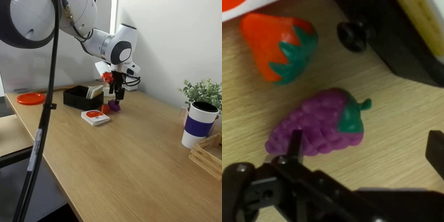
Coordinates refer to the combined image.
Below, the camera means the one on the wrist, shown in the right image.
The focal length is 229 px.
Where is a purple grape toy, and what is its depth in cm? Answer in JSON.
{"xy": [318, 121], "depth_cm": 16.2}
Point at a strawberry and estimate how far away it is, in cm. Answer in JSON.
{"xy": [264, 44], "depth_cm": 13.3}
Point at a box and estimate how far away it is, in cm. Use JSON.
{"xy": [395, 50], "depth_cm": 14.2}
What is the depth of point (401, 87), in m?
0.205
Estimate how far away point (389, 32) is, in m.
0.127
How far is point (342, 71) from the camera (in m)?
0.186
